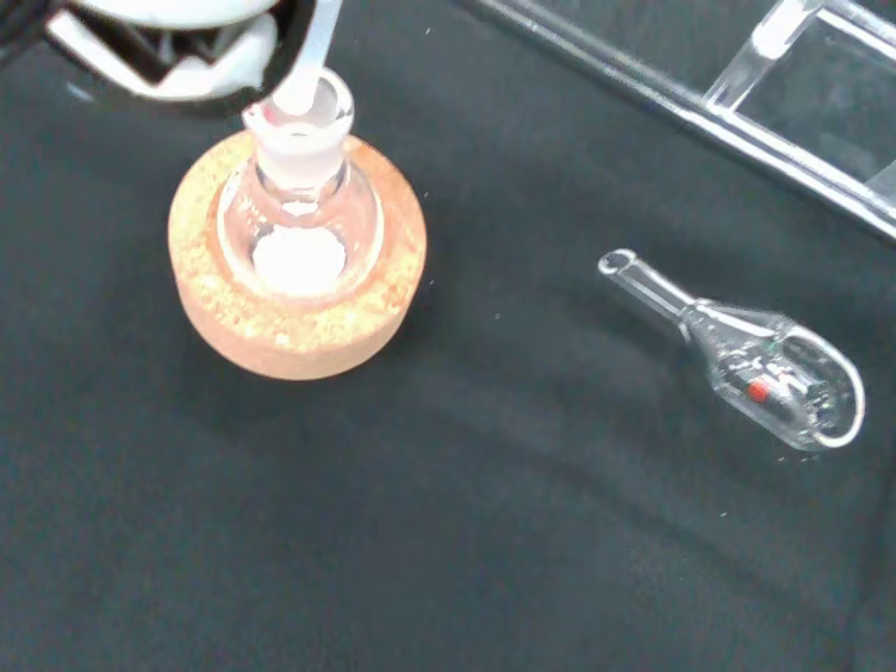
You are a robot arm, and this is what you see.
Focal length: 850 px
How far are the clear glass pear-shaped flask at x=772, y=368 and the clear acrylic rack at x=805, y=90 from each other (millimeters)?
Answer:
140
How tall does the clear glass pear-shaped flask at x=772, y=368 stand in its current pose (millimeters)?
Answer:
23
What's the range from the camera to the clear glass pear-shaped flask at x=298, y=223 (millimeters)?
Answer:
247
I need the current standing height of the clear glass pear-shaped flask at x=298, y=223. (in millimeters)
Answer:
89
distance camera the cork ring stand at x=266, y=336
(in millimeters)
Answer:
252
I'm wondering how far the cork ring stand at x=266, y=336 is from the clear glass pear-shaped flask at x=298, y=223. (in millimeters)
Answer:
35
